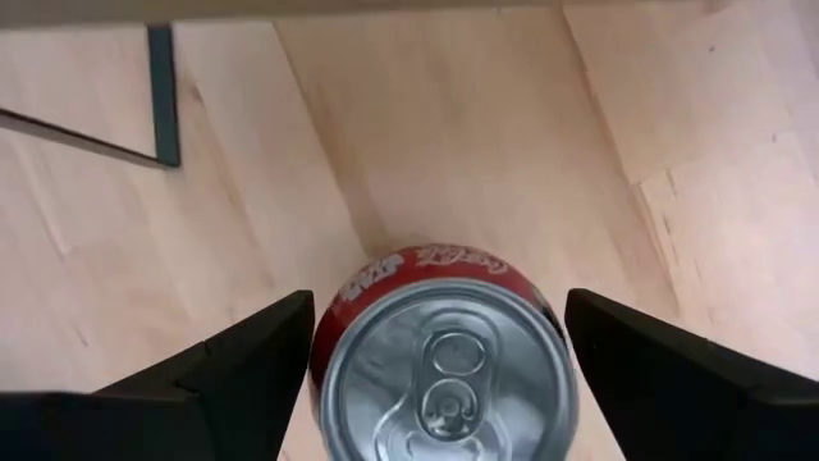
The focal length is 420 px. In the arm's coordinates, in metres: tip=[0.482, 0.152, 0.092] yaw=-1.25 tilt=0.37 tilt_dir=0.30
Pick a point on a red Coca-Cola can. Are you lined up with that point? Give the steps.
Red Coca-Cola can: pixel (442, 375)
Where the gripper would land: (447, 302)
Gap right in the image ≈ -0.003 m
Gap up in the image ≈ -0.012 m
Image right, in the arm's axes = (cos(yaw), sin(yaw)) = (cos(-1.25), sin(-1.25)) = (0.315, -0.949)
Image up, in the arm's axes = (-sin(yaw), cos(yaw)) = (0.949, 0.315)
Move = gap right * image right + gap up * image up = -0.003 * (0.315, -0.949) + (-0.012) * (0.949, 0.315) = (-0.012, -0.001) m
Goal = tip + move = (0.482, 0.152) + (-0.012, -0.001) = (0.470, 0.151) m
Length of the move = sqrt((-0.012)^2 + (-0.001)^2) = 0.012 m
Lined up (within 0.02 m)? 0.012 < 0.02, so yes
